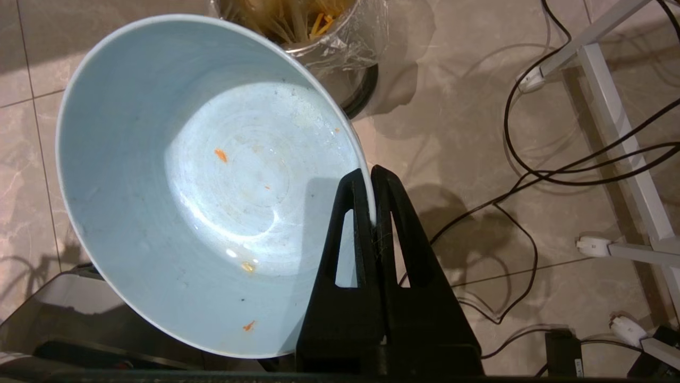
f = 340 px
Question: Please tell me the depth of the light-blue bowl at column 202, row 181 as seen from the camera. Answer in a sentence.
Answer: The light-blue bowl at column 202, row 181 is at a depth of 16.1 centimetres.

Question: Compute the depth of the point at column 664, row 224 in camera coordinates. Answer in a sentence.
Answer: The camera is separated from the point at column 664, row 224 by 54.1 centimetres.

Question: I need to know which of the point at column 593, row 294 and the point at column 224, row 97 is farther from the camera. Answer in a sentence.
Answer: When the point at column 593, row 294 and the point at column 224, row 97 are compared by camera distance, the farther is the point at column 593, row 294.

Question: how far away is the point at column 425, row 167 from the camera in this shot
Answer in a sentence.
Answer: The image puts the point at column 425, row 167 at a depth of 69.4 centimetres.

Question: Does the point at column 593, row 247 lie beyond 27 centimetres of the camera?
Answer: Yes.

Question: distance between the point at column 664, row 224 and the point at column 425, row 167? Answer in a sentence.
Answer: The point at column 664, row 224 and the point at column 425, row 167 are 39.1 centimetres apart.

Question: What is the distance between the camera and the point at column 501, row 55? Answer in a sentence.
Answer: The camera is separated from the point at column 501, row 55 by 70.1 centimetres.

